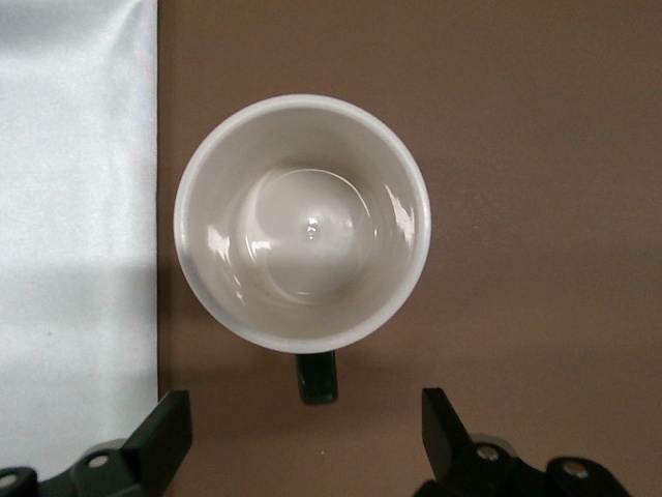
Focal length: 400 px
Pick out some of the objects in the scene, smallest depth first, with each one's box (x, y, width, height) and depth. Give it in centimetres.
white mug: [174, 94, 257, 309]; 22.8 cm
white cloth: [0, 0, 157, 479]; 22.9 cm

